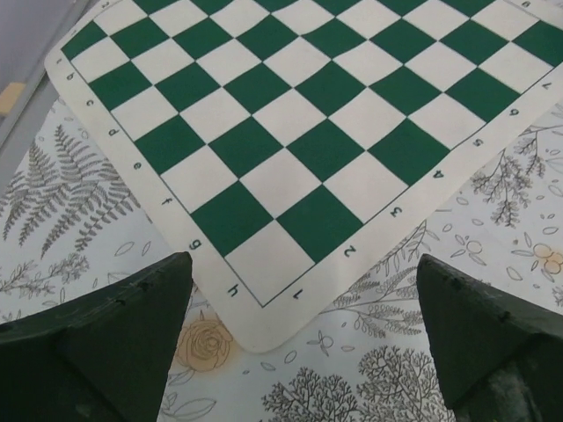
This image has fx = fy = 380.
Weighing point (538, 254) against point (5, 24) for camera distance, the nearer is point (538, 254).
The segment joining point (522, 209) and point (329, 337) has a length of 0.133 meters.
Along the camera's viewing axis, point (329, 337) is 0.191 meters out.
